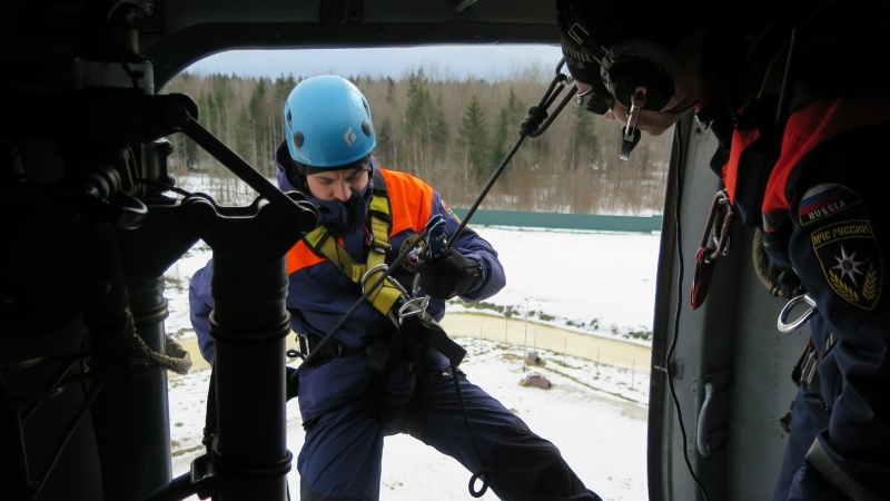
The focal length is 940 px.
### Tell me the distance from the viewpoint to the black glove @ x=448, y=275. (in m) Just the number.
2.11

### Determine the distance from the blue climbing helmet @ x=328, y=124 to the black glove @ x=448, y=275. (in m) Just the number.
0.46

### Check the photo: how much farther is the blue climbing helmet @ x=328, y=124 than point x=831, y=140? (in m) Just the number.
0.90

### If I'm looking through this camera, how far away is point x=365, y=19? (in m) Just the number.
1.90

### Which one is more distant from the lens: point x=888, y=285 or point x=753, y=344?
point x=753, y=344

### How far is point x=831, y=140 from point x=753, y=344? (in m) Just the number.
0.86

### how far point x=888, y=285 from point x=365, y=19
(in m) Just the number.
1.11

